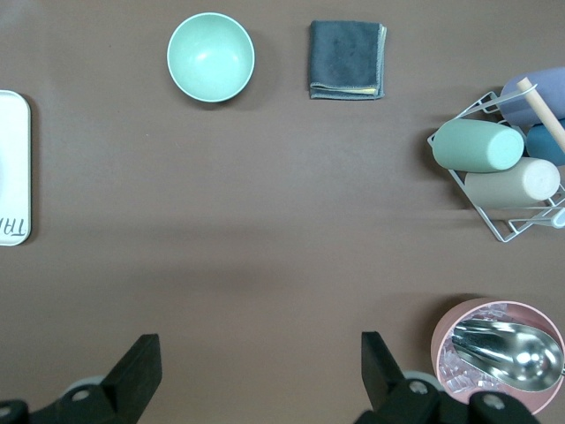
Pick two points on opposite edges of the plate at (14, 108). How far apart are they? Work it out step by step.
Real size ≈ 26.2 cm
Edges: (15, 93), (15, 245)
Size in pixels = 245 - 93 = 152 px
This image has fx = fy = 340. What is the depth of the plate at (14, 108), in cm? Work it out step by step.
Distance = focal length * real size / size in pixels = 340 * 26.2 / 152 = 58.6 cm
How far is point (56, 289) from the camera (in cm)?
61.3
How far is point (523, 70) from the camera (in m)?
0.57
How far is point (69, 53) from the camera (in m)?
0.58
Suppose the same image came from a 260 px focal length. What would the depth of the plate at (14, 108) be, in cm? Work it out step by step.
Distance = focal length * real size / size in pixels = 260 * 26.2 / 152 = 44.8 cm
